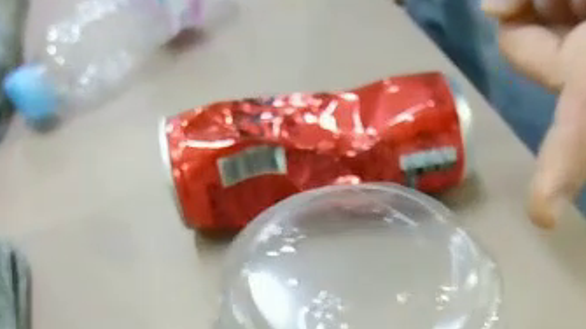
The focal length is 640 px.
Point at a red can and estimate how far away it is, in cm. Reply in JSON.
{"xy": [237, 156], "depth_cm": 25.3}
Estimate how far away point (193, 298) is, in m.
0.264
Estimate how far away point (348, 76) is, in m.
0.354
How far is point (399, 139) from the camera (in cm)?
24.7
